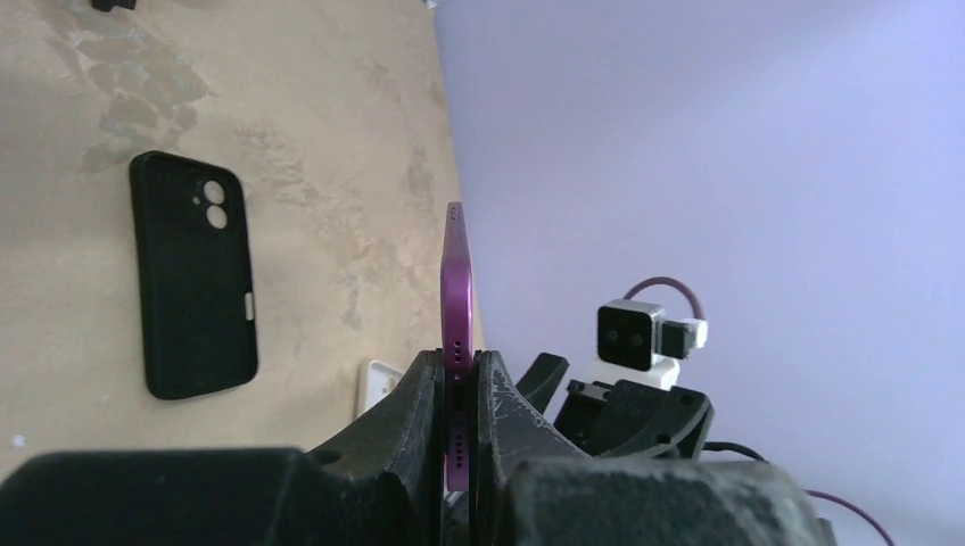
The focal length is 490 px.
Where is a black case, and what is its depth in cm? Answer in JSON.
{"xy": [192, 255], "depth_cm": 31.4}
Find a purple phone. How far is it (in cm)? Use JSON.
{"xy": [456, 349], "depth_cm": 12.0}
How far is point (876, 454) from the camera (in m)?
0.671
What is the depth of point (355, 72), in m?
0.544
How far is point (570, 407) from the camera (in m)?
0.327
